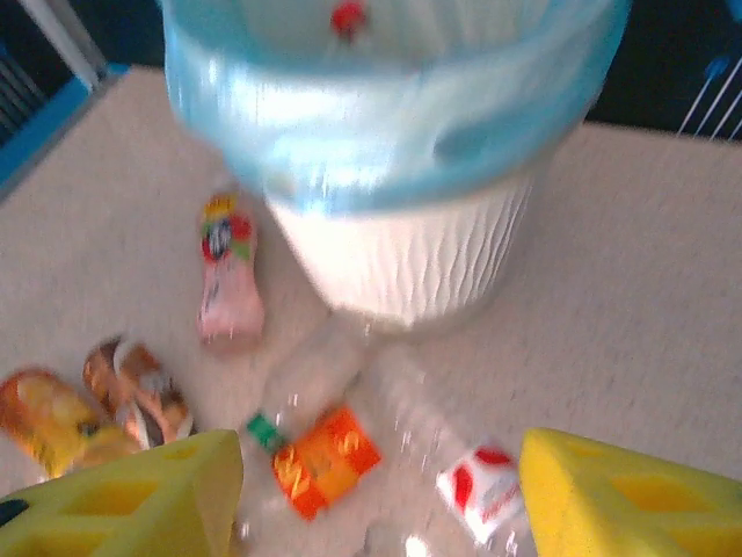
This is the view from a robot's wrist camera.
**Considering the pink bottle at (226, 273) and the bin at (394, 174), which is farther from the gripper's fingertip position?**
The pink bottle

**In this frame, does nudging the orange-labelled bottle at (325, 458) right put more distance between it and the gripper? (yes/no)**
No

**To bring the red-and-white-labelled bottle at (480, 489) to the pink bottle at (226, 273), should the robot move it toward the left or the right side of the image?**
Left

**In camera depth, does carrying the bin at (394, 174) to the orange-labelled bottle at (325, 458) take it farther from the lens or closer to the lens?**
Farther

